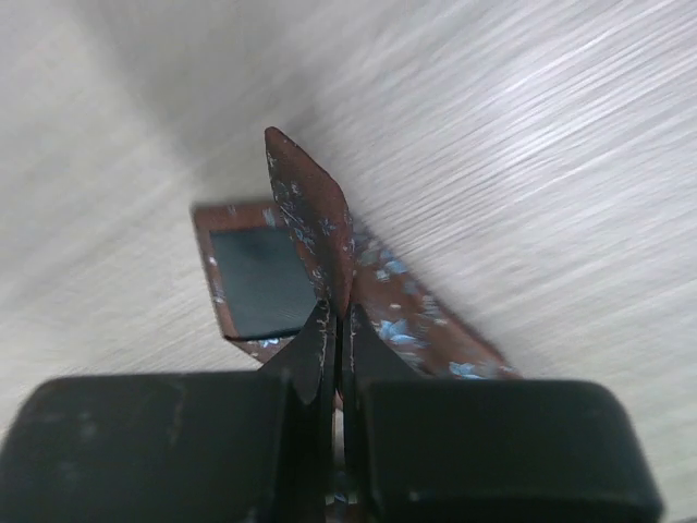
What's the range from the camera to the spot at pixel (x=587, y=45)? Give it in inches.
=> 5.1in.
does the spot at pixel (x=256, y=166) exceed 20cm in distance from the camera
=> No.
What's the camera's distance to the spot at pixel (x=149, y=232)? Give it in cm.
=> 16.1cm.
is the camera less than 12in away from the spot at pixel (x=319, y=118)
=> Yes.
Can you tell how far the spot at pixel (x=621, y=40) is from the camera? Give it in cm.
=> 13.0cm.
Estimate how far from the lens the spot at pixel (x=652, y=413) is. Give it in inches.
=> 7.8in.
